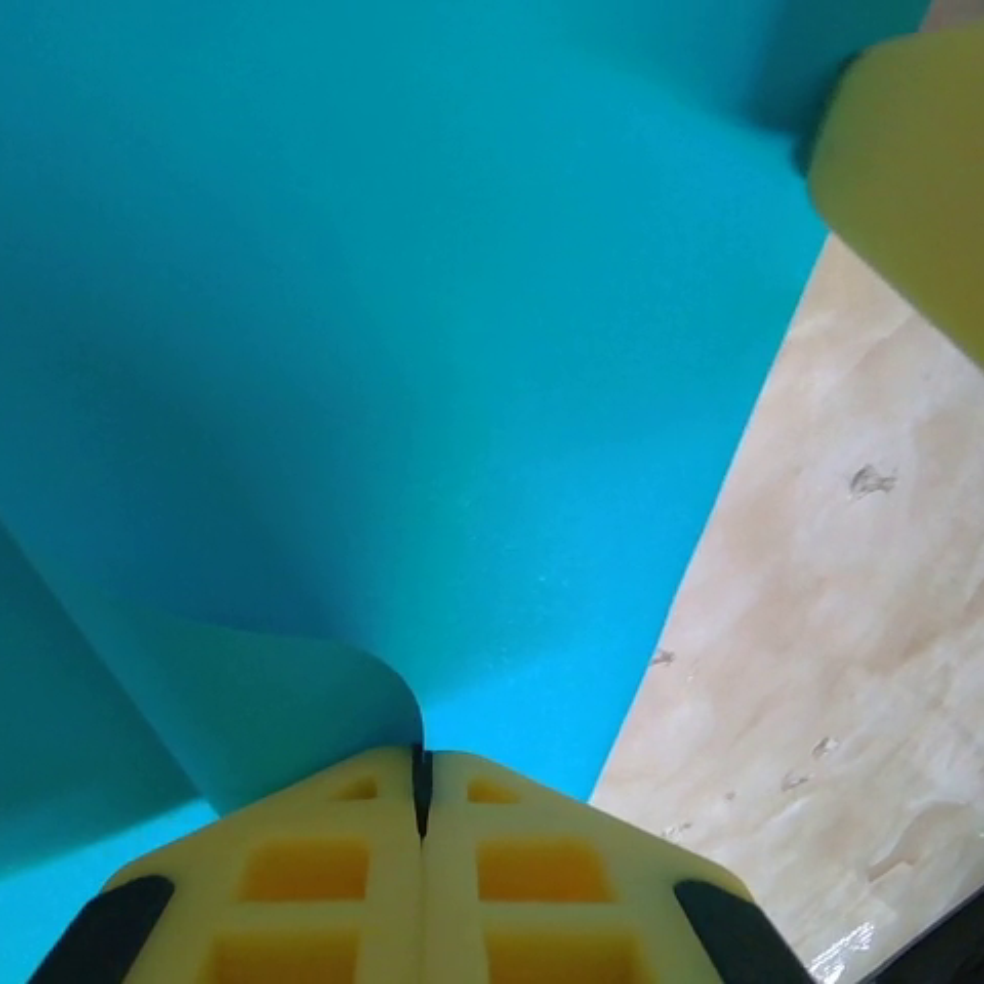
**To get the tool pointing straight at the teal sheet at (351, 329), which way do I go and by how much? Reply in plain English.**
You point straight at the teal sheet after moving 1 cm to the left and 5 cm up.

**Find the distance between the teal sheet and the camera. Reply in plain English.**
The range from the camera to the teal sheet is 8 cm.

